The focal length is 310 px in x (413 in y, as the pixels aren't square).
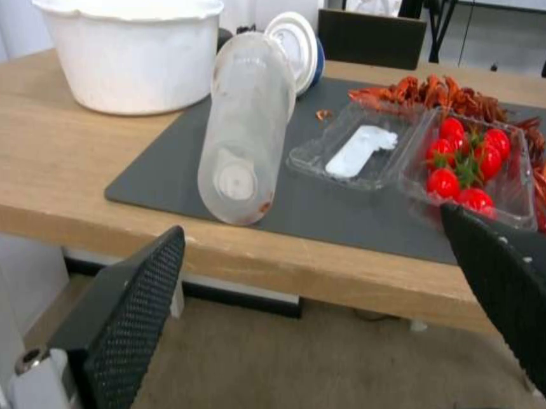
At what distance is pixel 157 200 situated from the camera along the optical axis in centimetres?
27.2

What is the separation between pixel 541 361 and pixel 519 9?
10.158ft

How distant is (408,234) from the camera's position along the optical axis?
25.3 centimetres

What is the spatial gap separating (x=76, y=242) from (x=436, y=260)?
0.289 metres

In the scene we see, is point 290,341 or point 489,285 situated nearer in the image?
point 489,285

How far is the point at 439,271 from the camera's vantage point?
22.5 cm

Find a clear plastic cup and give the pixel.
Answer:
(246, 126)

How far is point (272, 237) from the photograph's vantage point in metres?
0.245

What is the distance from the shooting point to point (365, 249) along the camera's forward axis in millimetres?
240

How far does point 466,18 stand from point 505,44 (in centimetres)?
38.9

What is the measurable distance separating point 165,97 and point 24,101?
0.648 ft

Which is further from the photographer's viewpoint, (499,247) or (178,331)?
(178,331)

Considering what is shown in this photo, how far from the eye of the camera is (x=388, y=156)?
0.340 m

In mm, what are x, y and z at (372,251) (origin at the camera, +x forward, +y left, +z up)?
(238, -77, -27)

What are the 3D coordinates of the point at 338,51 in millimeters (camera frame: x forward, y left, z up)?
(700, -150, 263)

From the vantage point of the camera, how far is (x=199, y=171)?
23.2 cm

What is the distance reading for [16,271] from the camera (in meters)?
1.072

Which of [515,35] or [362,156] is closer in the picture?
[362,156]
